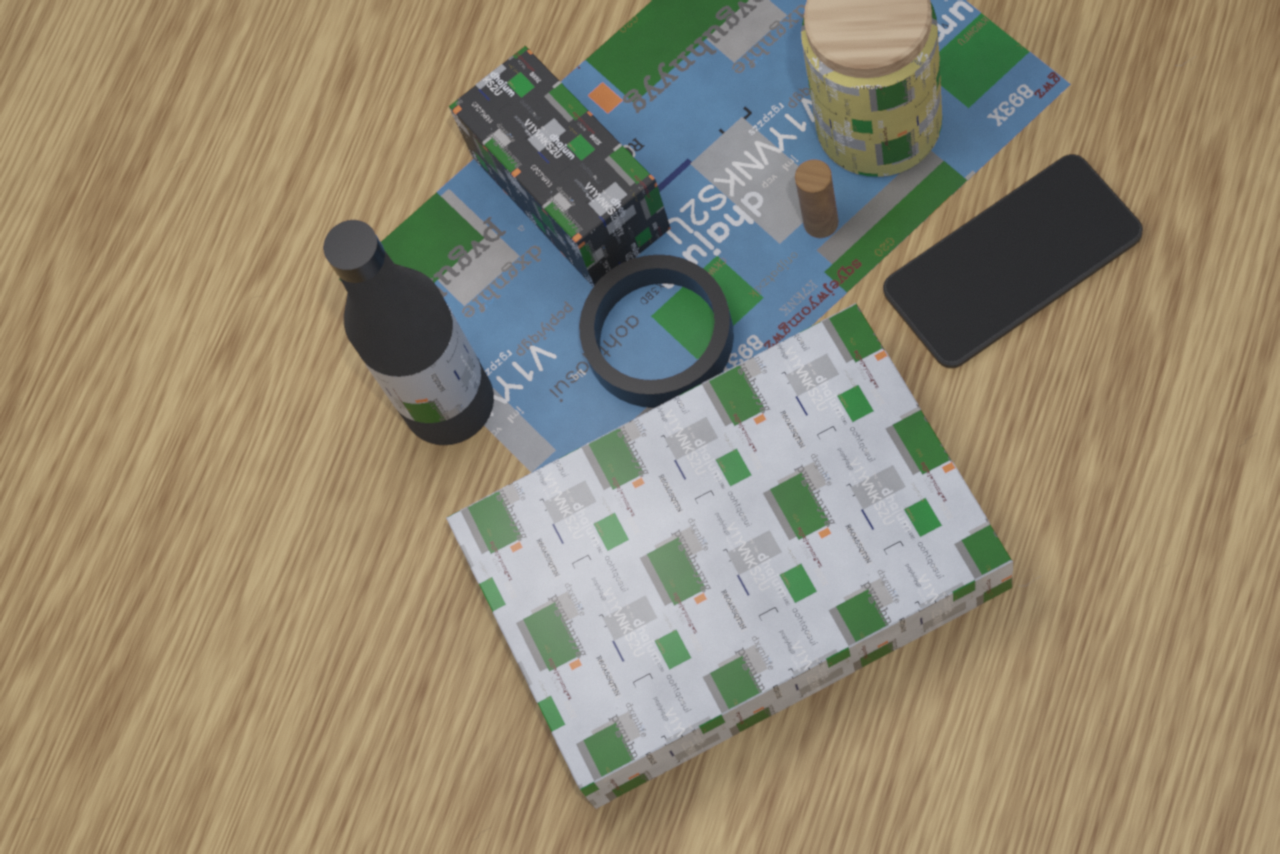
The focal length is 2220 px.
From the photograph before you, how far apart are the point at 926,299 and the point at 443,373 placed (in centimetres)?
30.6

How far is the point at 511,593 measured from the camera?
1.304 meters

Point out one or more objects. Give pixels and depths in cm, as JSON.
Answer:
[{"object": "box", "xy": [729, 554], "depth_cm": 129.2}, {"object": "bottle", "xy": [409, 339], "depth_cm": 126.6}]

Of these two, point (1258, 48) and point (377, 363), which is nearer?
point (377, 363)

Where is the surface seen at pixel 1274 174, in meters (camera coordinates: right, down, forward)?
(0.396, -0.158, 1.385)

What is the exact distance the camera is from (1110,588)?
130.6cm

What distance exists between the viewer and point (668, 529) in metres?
1.303

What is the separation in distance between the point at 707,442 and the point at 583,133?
218mm

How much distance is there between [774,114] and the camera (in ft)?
4.765

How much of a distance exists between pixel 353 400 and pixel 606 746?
30.5 cm

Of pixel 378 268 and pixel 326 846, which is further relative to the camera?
pixel 326 846

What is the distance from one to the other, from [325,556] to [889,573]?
35.9 cm

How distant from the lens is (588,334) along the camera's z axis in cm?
138.9

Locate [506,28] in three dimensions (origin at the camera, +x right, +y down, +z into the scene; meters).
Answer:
(-0.091, -0.271, 1.508)

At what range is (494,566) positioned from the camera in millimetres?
1311

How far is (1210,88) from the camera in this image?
1412 millimetres

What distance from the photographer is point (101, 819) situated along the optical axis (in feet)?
4.426

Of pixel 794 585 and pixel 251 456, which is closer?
pixel 794 585
